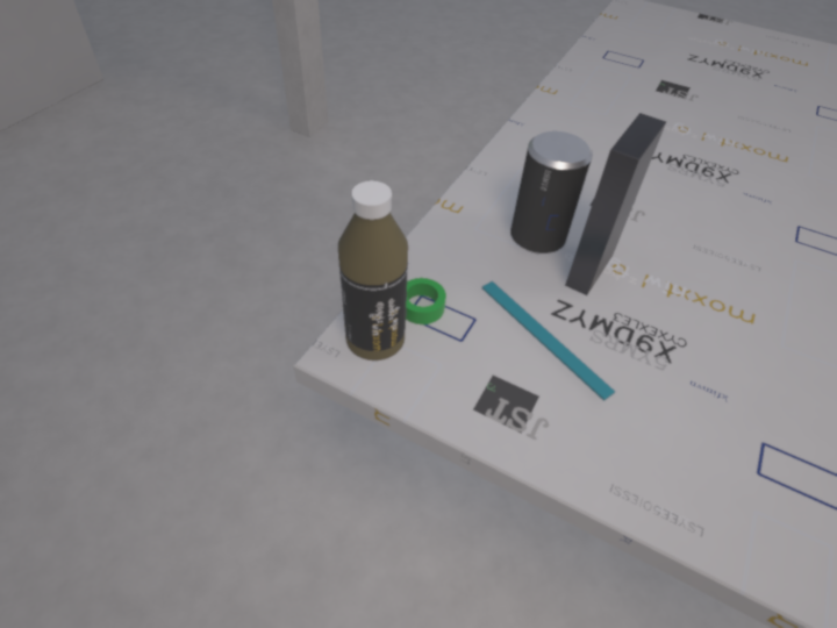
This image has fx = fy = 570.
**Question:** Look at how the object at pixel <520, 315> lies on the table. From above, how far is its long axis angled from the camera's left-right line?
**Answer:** 54°

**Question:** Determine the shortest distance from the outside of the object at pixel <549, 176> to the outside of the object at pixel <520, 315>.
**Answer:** 65 mm

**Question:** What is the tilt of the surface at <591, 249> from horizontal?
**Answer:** 90°

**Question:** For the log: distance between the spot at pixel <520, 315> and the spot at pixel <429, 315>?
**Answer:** 95 mm

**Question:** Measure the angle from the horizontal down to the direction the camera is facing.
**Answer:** 49°

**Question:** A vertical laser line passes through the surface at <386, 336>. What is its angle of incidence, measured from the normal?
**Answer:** 90°

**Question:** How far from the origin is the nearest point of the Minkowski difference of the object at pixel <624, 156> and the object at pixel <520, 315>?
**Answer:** 63 mm

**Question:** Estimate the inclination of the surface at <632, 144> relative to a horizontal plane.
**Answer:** 0°

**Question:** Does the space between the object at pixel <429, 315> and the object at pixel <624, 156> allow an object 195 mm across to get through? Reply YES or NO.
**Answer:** NO

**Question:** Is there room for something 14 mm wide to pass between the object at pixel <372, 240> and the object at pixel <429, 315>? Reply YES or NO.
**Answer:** NO

